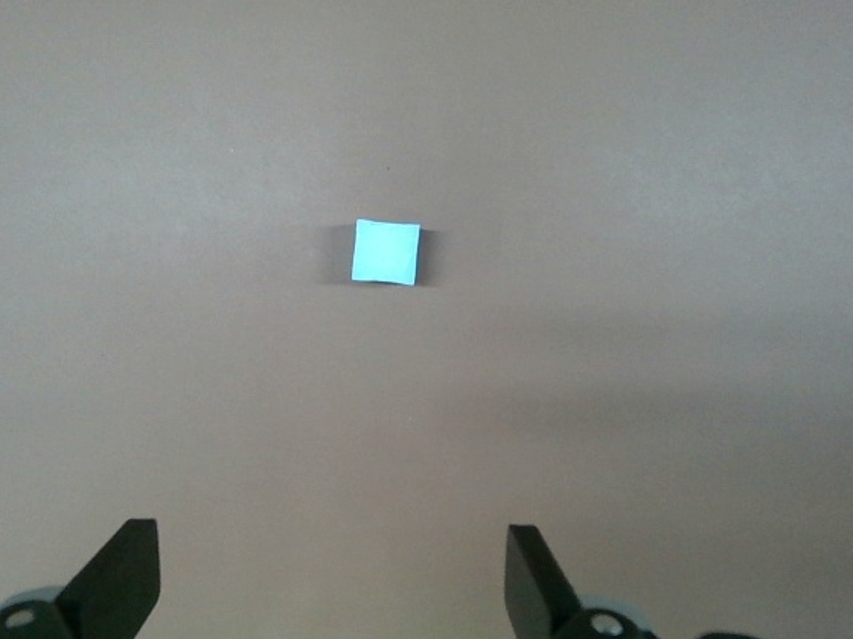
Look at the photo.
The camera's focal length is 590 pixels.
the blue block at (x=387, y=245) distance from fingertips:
43 cm
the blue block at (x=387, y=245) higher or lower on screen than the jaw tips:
higher
